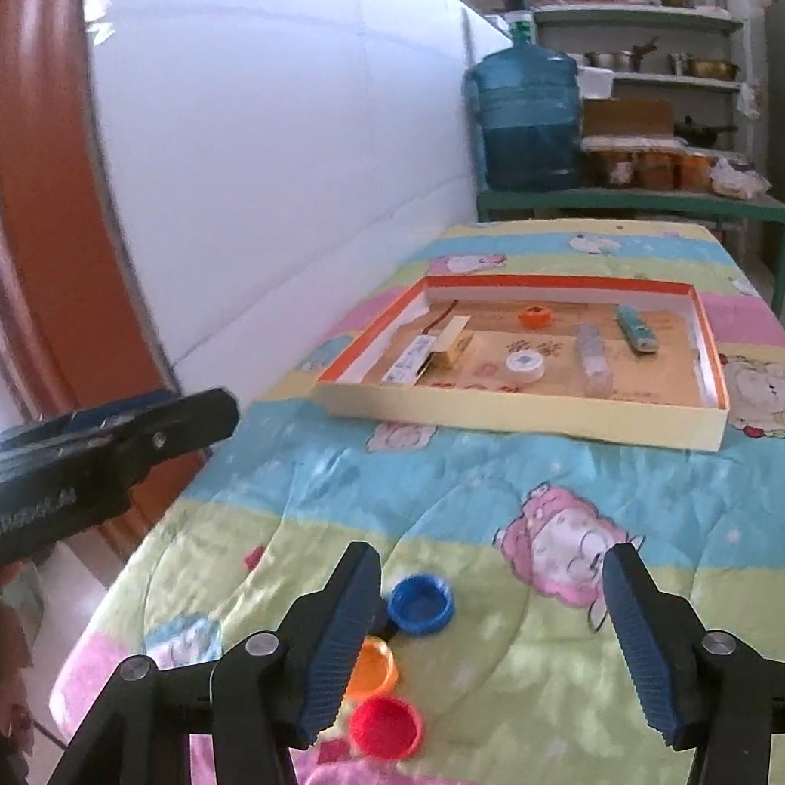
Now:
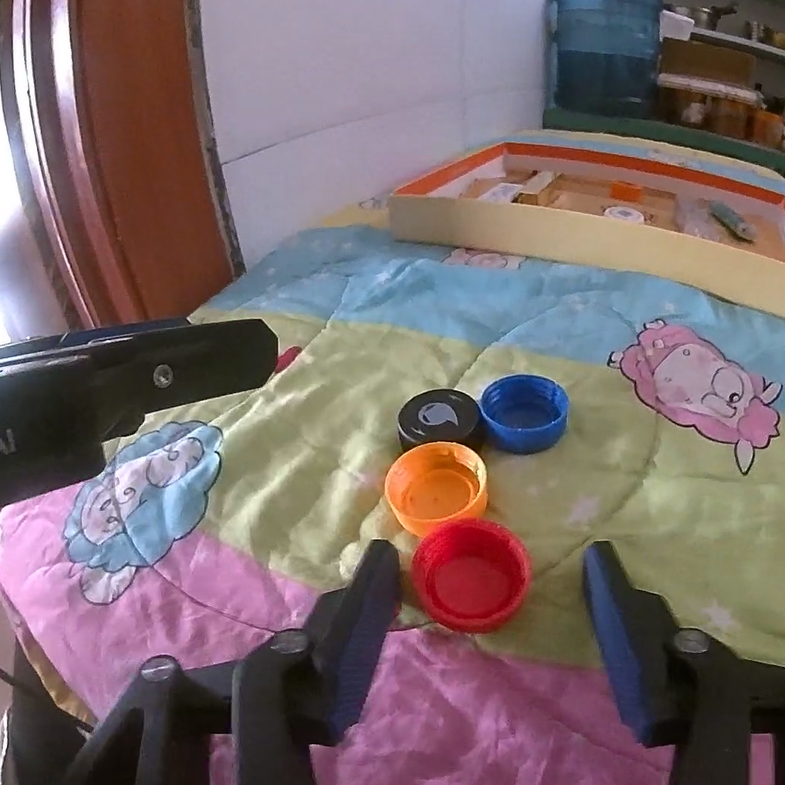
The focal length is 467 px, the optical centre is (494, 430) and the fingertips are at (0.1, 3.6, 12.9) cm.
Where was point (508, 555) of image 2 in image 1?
[408, 718]
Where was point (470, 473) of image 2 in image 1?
[384, 658]
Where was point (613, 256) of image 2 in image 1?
[508, 421]
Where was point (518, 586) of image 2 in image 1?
[415, 737]
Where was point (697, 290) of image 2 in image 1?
[583, 442]
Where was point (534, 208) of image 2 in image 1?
[438, 385]
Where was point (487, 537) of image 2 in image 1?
[394, 707]
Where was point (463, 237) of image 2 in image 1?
[383, 414]
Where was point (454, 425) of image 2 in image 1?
[374, 618]
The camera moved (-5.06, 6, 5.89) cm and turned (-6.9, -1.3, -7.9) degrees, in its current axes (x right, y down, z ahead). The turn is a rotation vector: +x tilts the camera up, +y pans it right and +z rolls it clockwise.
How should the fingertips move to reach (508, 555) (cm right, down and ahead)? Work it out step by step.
Match in image 1: (408, 718)
Lens distortion: too large to triangulate
Depth ≈ 12.2 cm
Right of the camera = (x − centre x) × depth ÷ focal length = (508 − 494) × 12.2 ÷ 467 = 0.4 cm
Down from the camera = (y − centre y) × depth ÷ focal length = (555 − 430) × 12.2 ÷ 467 = 3.3 cm
From the fingertips = (right, down, depth) − fingertips = (0.4, 3.3, 12.2) − (0.1, 3.6, 12.9) = (0.3, -0.3, -0.7) cm
If I closed now, would that point be between the fingertips? yes
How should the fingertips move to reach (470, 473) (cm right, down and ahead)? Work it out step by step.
Match in image 1: (384, 658)
Lens distortion: too large to triangulate
Depth ≈ 14.5 cm
Right of the camera = (x − centre x) × depth ÷ focal length = (470 − 494) × 14.5 ÷ 467 = -0.7 cm
Down from the camera = (y − centre y) × depth ÷ focal length = (473 − 430) × 14.5 ÷ 467 = 1.3 cm
From the fingertips = (right, down, depth) − fingertips = (-0.7, 1.3, 14.5) − (0.1, 3.6, 12.9) = (-0.8, -2.3, 1.6) cm
If I closed now, would that point be between the fingertips? no
